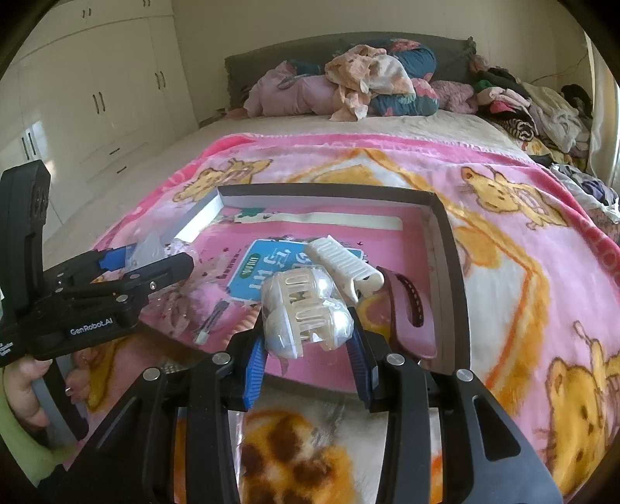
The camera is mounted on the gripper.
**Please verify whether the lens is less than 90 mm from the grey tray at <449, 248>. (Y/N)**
N

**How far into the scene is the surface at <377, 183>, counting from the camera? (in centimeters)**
It's 35 cm away.

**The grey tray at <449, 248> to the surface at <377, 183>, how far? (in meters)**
Best guess: 0.19 m.

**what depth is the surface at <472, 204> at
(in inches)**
11 in.

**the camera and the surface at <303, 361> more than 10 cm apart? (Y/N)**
Y

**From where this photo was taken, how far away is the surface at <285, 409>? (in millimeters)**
I'd say 133 mm.

